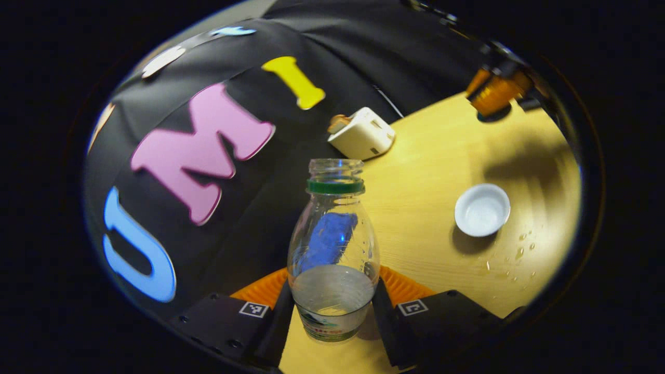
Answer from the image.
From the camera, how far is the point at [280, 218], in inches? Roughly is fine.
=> Approximately 17 in.
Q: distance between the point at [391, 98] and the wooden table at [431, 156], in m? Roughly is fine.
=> Somewhere around 0.50 m.
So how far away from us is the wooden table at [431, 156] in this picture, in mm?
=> Its depth is about 336 mm.
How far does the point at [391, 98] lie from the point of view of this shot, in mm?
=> 635 mm from the camera.
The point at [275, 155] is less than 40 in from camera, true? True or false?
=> true
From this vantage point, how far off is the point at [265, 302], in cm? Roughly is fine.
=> Somewhere near 7 cm.
